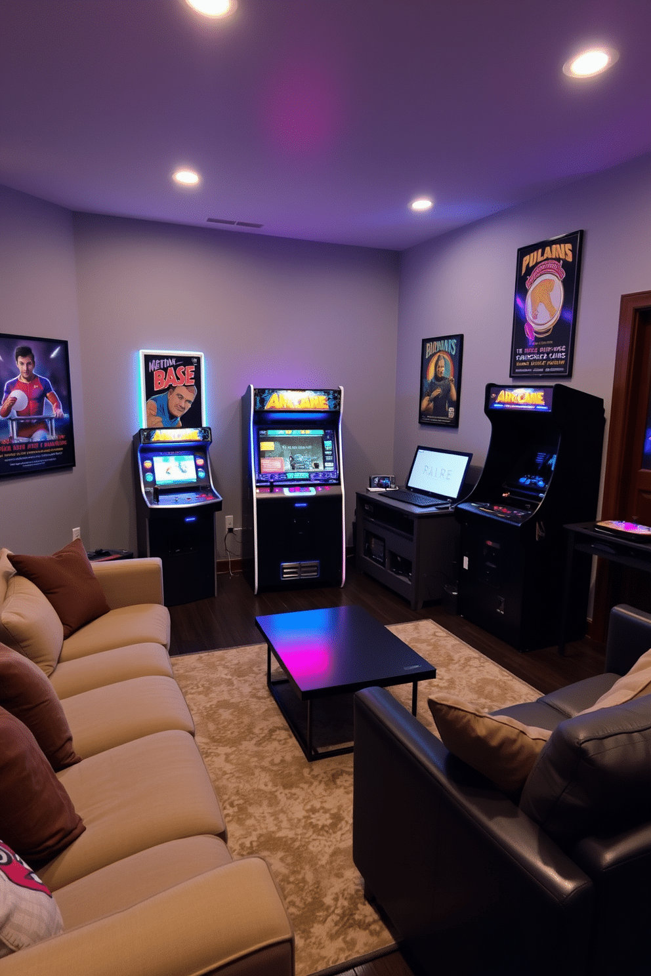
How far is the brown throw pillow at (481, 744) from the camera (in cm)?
128.5
